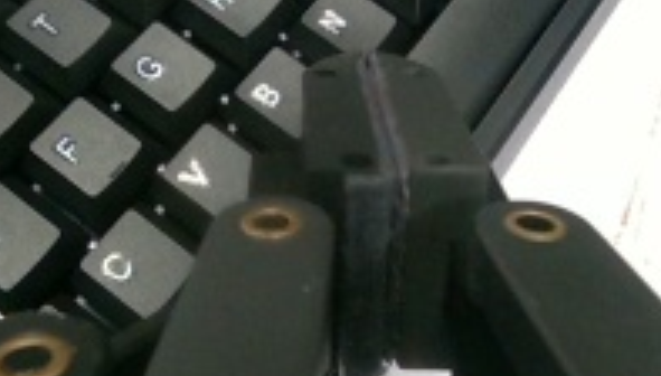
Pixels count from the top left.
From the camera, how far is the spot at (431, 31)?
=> 134 millimeters
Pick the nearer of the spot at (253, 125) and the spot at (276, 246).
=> The spot at (276, 246)
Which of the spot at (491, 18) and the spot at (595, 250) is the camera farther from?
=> The spot at (491, 18)
